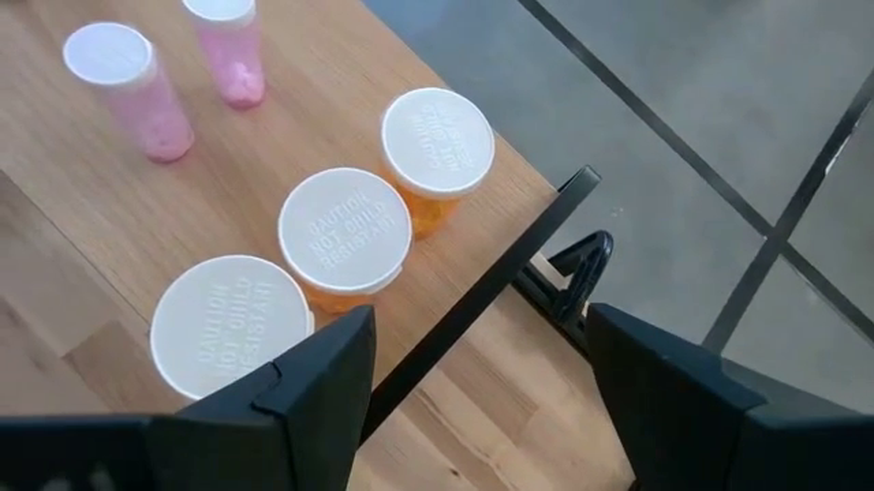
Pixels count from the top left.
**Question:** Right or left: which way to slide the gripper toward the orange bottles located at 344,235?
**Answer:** Left.

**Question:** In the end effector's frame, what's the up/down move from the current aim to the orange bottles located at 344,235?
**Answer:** 0.006 meters up.

